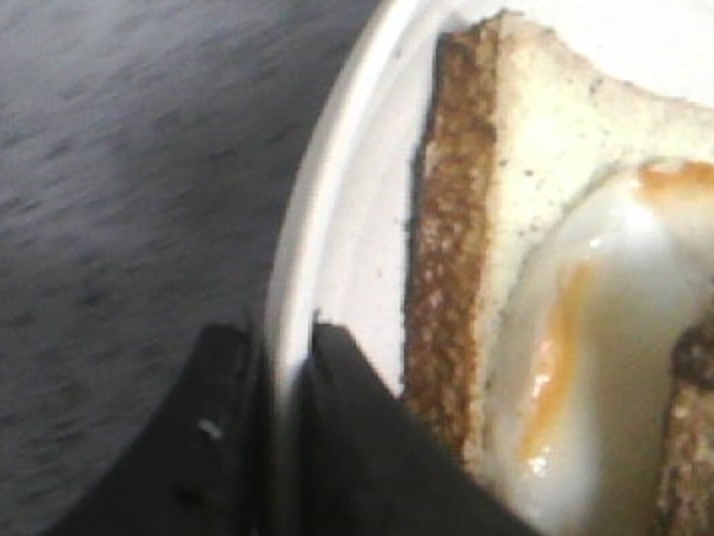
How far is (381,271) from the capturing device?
158 millimetres

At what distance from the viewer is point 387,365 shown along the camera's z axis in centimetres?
15.8

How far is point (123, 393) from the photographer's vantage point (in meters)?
0.168

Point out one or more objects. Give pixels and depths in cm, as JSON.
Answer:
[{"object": "egg", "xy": [591, 331], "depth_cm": 15.7}]

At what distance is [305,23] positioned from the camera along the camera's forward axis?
195 mm

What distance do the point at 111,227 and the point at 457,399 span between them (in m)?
0.065

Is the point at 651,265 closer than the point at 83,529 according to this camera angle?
No

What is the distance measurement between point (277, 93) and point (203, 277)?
40 millimetres

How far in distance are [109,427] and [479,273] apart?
0.067m

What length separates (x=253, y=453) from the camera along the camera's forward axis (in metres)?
0.112

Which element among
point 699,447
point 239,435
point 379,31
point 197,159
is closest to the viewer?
point 239,435

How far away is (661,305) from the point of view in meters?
0.162

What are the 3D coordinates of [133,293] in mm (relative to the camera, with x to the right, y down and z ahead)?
(-39, 4, 170)

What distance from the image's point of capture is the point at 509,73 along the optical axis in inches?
5.97

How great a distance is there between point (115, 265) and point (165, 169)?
0.78 inches

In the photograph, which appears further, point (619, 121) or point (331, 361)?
point (619, 121)

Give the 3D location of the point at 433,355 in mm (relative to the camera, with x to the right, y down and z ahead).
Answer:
(12, 13, 157)

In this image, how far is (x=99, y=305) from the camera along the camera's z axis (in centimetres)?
16.6
